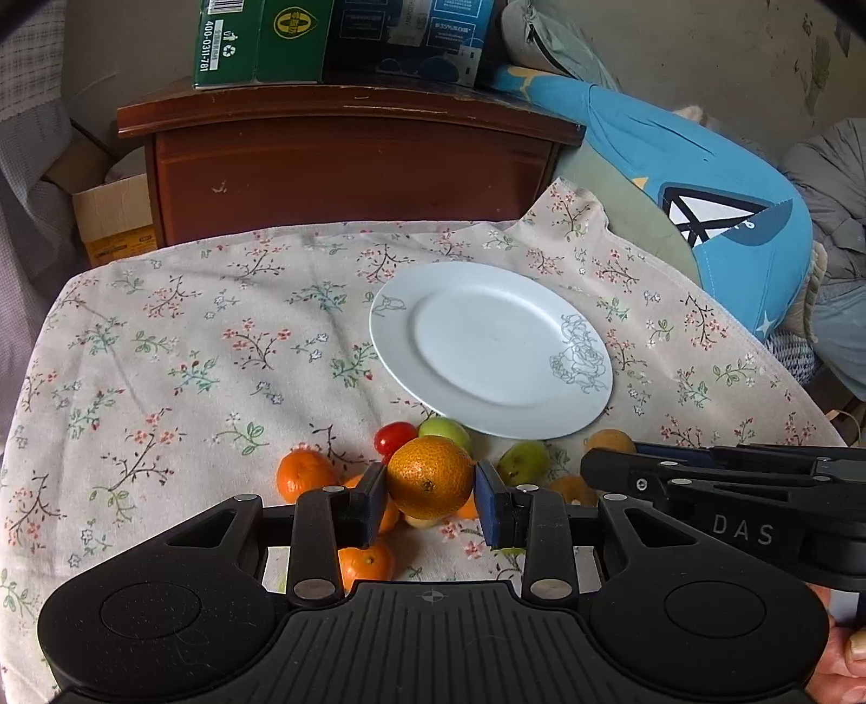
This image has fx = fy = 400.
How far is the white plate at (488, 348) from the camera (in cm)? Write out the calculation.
Physical size ~ 20.1 cm
Edge pixels: (376, 296), (606, 402)
Size in the image = sqrt((606 - 376)**2 + (402 - 296)**2) = 253 px
Depth = focal length * physical size / size in the image = 400 * 20.1 / 253 = 31.8 cm
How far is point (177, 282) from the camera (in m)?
0.306
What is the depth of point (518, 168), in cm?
42.5
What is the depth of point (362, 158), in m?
0.351
